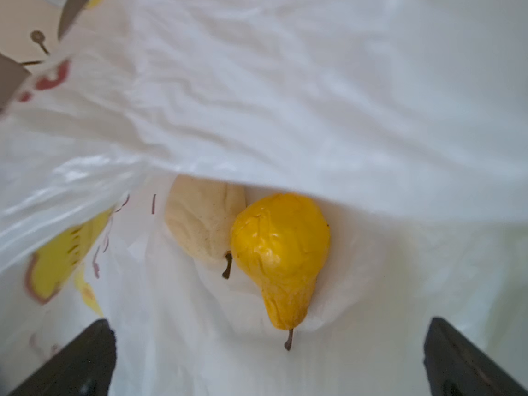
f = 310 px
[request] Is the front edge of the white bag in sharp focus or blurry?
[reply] Blurry
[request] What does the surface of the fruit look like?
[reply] It looks bumpy and uneven, with some shiny highlights.
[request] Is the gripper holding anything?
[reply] No, the dark gripper tips at the bottom corners are apart with nothing held between them.
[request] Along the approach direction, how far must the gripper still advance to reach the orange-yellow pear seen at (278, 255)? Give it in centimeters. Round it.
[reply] 8 cm
